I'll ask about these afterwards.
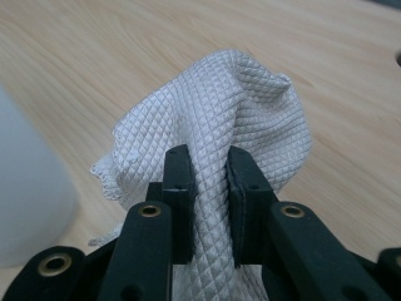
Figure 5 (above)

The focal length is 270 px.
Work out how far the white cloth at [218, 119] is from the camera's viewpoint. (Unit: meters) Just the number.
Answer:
0.096
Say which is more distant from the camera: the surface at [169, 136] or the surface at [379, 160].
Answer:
surface at [379, 160]
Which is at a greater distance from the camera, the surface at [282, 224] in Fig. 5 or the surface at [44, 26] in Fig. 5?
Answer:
surface at [44, 26] in Fig. 5
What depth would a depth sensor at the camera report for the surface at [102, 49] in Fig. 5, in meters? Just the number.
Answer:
0.319
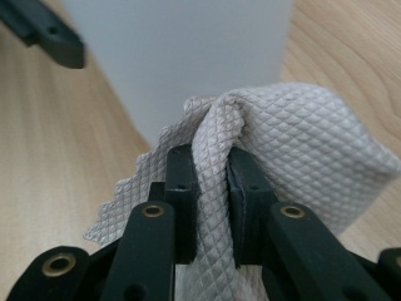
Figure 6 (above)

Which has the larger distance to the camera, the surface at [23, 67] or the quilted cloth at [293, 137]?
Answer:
surface at [23, 67]
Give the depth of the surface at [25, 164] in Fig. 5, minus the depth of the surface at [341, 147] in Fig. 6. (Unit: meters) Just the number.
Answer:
0.056
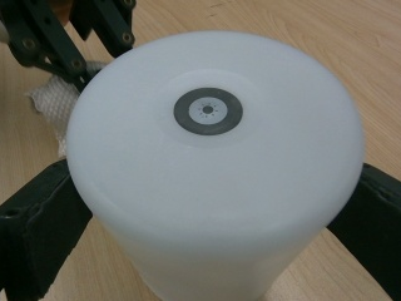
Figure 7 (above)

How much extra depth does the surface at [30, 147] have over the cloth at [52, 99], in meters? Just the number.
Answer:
0.073
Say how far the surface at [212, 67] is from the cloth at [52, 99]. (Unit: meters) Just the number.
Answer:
0.116
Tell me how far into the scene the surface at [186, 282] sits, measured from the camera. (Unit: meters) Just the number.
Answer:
0.071
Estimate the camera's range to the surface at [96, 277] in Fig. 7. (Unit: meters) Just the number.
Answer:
0.162
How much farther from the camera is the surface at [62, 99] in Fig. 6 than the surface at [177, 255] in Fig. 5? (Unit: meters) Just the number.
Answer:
0.122
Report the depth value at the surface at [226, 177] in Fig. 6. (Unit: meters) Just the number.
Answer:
0.089
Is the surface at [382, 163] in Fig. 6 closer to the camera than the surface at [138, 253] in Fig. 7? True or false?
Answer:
false
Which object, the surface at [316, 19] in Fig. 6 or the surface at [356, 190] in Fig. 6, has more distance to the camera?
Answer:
surface at [316, 19] in Fig. 6
